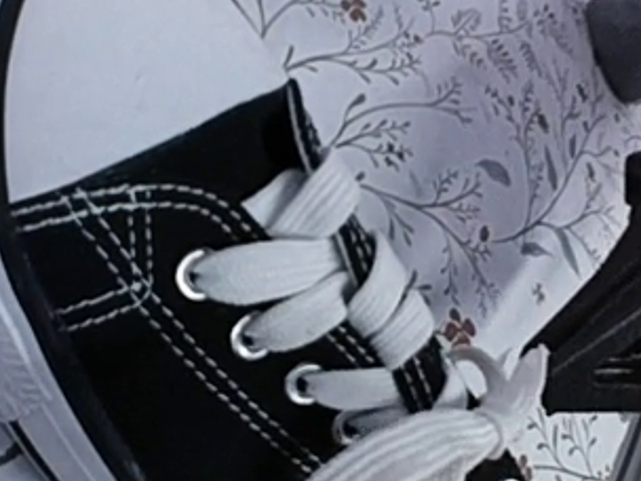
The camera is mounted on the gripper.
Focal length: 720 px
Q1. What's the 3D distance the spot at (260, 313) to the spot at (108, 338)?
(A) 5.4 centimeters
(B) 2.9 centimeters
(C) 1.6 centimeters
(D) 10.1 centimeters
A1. (B) 2.9 centimeters

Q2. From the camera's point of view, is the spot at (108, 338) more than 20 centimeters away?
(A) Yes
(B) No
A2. (B) No

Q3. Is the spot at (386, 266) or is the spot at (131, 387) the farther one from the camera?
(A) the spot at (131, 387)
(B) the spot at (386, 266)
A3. (B) the spot at (386, 266)

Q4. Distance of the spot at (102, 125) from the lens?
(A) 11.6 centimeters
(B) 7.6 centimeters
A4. (A) 11.6 centimeters

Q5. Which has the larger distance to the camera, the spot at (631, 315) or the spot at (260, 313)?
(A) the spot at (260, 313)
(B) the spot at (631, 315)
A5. (B) the spot at (631, 315)

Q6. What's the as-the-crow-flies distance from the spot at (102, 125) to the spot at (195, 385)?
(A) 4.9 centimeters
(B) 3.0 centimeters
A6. (A) 4.9 centimeters

